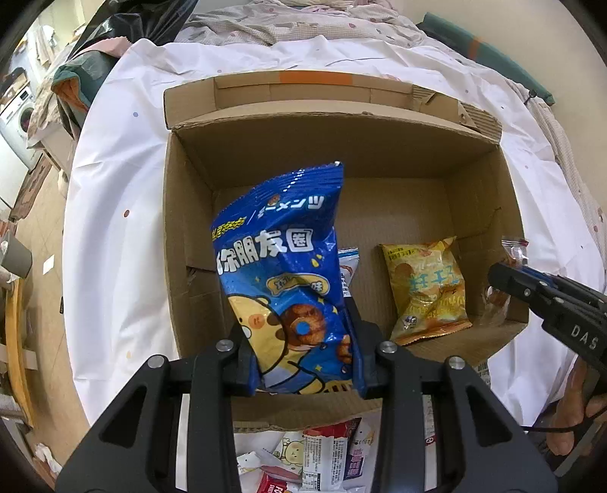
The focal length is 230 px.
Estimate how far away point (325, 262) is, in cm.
8.1
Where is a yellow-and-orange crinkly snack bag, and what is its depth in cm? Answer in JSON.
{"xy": [426, 280], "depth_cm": 18.5}
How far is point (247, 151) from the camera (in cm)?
15.4
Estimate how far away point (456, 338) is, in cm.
17.1
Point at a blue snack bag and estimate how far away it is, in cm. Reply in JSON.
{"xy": [275, 244], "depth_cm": 7.4}
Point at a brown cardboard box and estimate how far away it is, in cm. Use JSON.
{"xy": [424, 177], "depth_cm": 24.0}
